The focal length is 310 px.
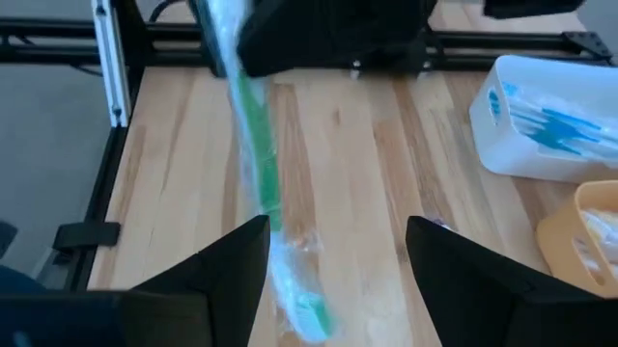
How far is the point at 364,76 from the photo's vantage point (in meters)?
0.48

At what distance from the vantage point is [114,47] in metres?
0.39

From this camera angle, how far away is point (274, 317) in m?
0.31

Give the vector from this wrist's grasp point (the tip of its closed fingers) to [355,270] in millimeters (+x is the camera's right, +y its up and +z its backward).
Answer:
(38, -84, -227)

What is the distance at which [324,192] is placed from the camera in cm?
37.9

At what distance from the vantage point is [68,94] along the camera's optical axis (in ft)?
1.39

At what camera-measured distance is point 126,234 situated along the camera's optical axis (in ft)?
1.10

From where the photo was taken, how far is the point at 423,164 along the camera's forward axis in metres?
0.41

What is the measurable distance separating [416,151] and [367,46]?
12.78 inches

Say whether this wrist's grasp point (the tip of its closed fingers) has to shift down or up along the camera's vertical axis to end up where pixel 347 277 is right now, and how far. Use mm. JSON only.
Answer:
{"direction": "down", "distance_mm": 90}

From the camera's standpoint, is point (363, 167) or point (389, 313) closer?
point (389, 313)

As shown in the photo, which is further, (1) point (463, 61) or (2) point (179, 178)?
(1) point (463, 61)

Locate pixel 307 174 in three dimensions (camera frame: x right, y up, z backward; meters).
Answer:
(-0.004, 0.000, -0.390)

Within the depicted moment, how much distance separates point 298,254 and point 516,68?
0.36m

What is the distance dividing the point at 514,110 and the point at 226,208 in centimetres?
37.8

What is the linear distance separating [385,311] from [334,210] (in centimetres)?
12.1

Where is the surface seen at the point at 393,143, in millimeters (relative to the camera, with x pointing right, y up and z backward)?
(112, 43, -423)

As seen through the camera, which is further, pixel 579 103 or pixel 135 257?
pixel 579 103

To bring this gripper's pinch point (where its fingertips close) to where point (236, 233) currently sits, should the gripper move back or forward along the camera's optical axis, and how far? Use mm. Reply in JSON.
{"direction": "back", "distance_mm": 21}

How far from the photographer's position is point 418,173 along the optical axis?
402 millimetres

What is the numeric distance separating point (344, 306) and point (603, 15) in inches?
29.65

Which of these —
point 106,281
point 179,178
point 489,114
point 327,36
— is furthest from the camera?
point 489,114

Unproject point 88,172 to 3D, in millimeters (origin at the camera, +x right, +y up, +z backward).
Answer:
(-266, 4, -371)

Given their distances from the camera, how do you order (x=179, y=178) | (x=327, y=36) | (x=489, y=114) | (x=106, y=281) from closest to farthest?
(x=327, y=36) → (x=106, y=281) → (x=179, y=178) → (x=489, y=114)

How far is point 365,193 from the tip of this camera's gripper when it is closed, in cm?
27.9

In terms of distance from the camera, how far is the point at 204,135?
0.41 meters

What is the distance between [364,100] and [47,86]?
445 millimetres
